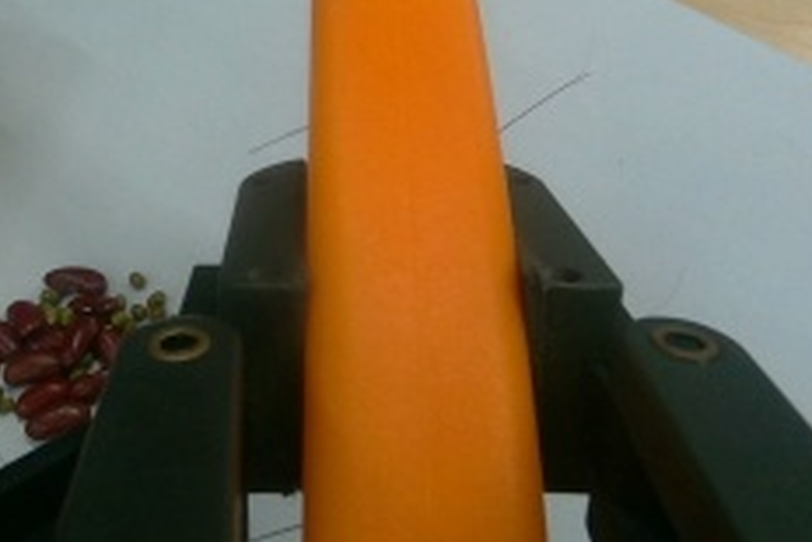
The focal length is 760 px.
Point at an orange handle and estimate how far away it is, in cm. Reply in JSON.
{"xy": [425, 508], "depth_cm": 6.8}
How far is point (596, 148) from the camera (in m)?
0.264
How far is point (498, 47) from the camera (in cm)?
29.7
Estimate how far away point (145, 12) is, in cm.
30.5
